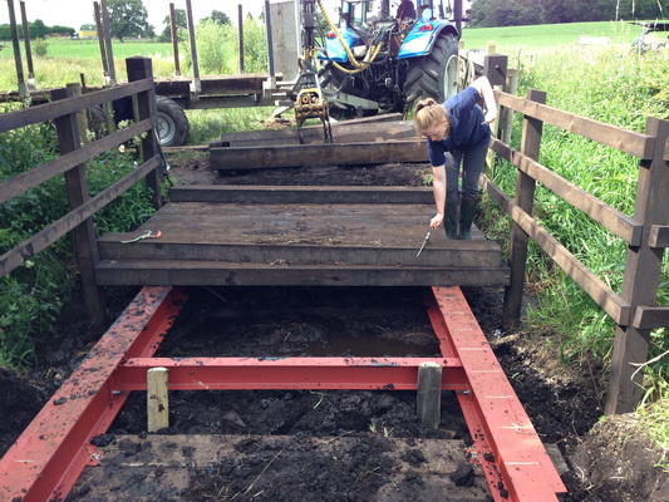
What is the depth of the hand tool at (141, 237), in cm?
472.3
